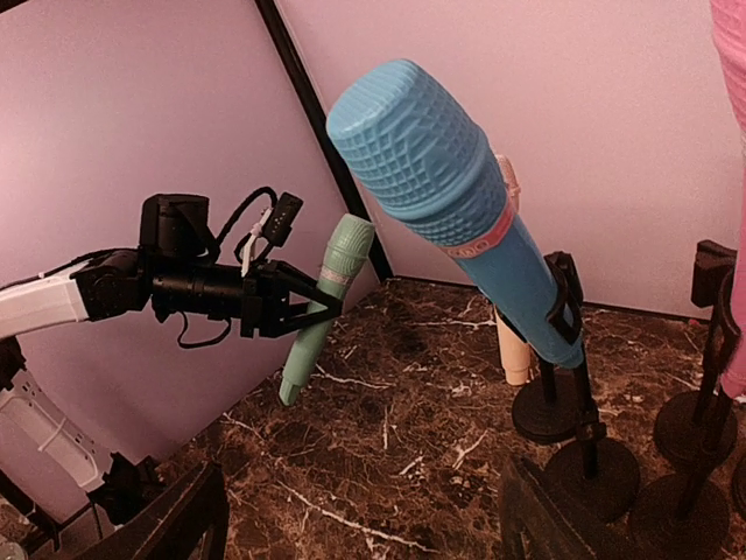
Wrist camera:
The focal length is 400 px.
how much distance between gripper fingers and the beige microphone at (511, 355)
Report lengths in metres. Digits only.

0.324

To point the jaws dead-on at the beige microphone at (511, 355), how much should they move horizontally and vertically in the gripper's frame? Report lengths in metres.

right 0.149 and down 0.144

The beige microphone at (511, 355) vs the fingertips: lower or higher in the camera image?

higher

